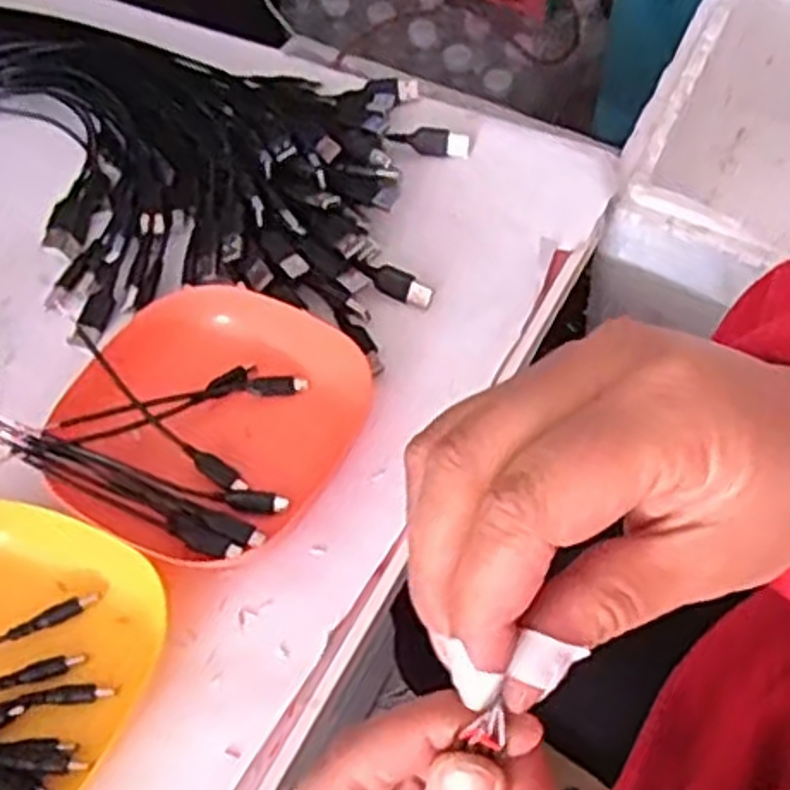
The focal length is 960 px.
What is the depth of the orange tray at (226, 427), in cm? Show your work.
Edge pixels: (281, 301), (134, 548)
True size ≈ 14.0 cm
Size in the image = sqrt((281 - 134)^2 + (548 - 301)^2) = 287 px
Distance = focal length * true size / size in the image = 960 * 14.0 / 287 = 46.8 cm
